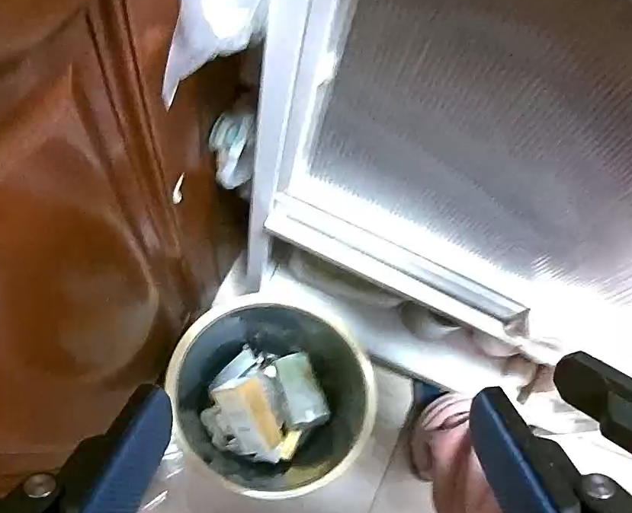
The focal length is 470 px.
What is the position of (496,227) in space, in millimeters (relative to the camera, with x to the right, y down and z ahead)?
(122, -19, 302)

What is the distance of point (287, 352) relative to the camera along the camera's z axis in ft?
2.207

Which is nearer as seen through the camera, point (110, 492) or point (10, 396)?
point (110, 492)

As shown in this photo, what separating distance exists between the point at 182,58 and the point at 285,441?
0.556m

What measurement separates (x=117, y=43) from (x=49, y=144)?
0.051 m

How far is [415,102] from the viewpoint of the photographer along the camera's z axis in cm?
23.6

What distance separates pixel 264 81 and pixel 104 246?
0.468ft

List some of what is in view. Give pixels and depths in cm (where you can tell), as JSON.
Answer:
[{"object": "round dark bin", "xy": [328, 346], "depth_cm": 58.7}, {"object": "ribbed frosted glass door", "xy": [565, 125]}]

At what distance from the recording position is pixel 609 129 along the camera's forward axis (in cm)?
18.1

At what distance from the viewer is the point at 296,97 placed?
26.1cm

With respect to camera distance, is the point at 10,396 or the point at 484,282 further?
the point at 484,282

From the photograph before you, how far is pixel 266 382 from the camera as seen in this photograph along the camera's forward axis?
2.157ft

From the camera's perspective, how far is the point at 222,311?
0.515 m

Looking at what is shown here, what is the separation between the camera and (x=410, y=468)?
0.681 meters

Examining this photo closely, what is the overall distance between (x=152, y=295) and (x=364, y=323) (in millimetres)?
320

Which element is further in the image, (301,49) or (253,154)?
(253,154)

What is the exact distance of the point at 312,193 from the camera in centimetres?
36.2

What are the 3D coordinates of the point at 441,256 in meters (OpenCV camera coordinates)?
(0.098, 0.000, 0.362)
